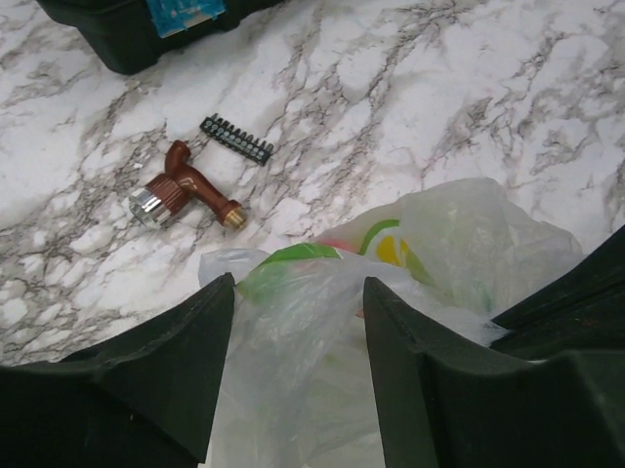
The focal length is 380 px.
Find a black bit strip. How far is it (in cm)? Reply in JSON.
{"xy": [236, 138], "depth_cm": 38.8}
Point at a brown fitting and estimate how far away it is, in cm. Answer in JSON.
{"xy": [186, 187], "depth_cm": 35.5}
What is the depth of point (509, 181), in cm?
41.6
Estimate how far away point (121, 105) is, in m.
0.395
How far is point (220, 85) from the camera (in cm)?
41.1
